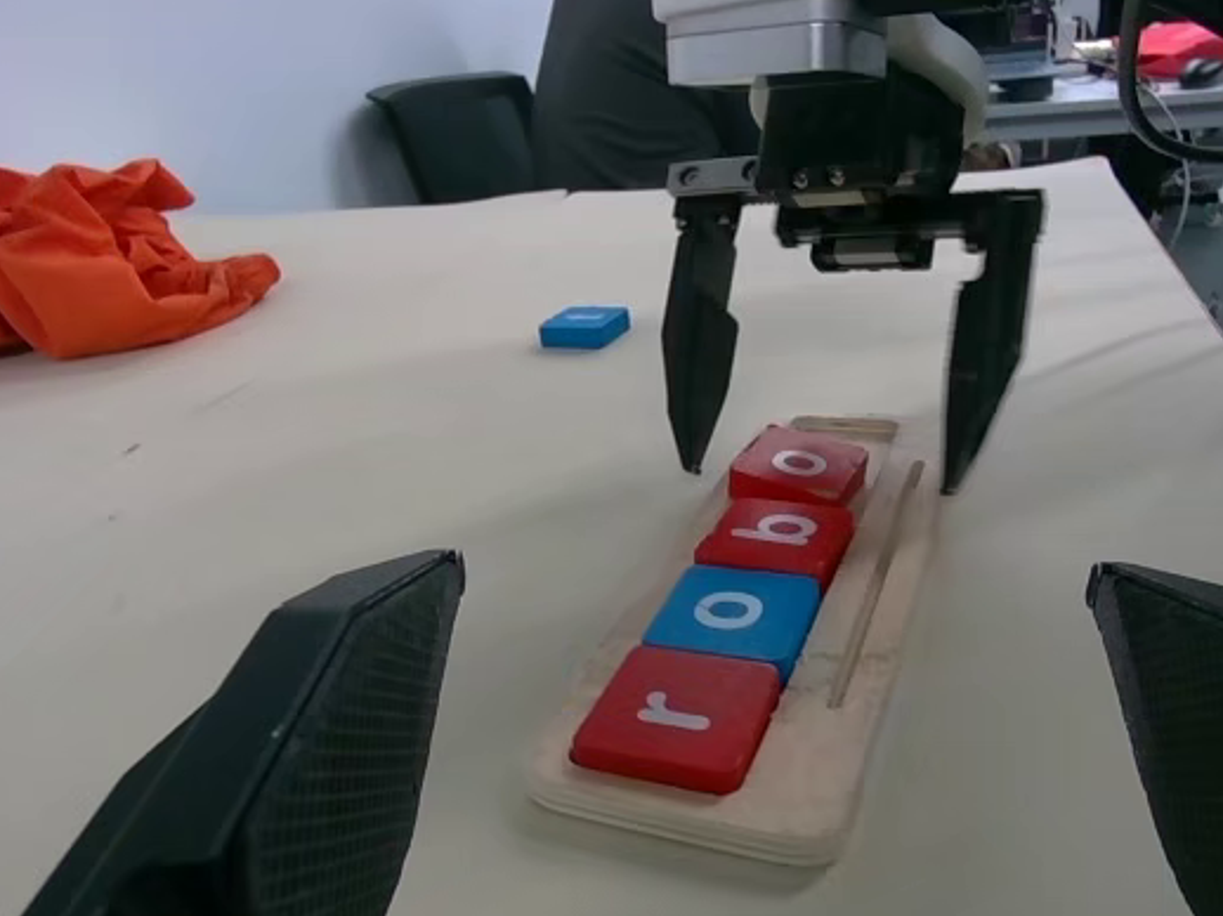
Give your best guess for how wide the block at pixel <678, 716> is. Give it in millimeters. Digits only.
32
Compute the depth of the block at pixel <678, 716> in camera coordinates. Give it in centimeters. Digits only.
16.6
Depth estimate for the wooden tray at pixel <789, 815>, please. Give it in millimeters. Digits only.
151
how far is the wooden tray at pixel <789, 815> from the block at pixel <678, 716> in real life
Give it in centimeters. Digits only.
2.7
